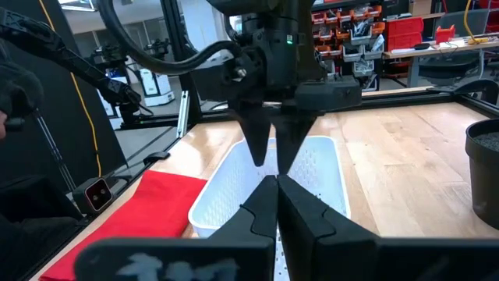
fingertip plane to the container at (484, 156) = 5.3 inches
L/R offset to the container at (484, 156) = right: 8.9 inches
